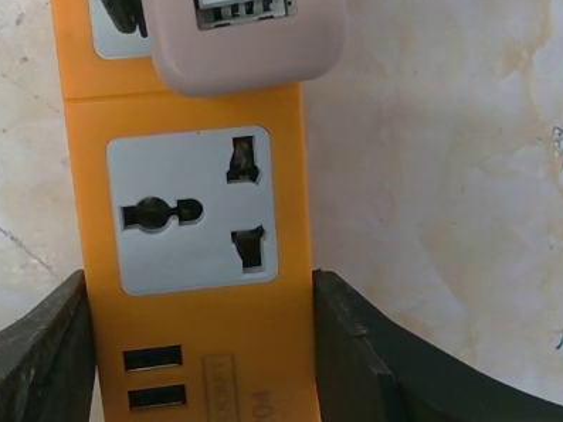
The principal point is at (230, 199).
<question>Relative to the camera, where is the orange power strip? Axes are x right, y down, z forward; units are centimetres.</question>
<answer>(-0.6, 3.3, 13.3)</answer>
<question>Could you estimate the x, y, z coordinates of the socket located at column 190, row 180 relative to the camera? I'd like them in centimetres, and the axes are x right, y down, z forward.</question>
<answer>(-0.8, -0.4, 12.6)</answer>
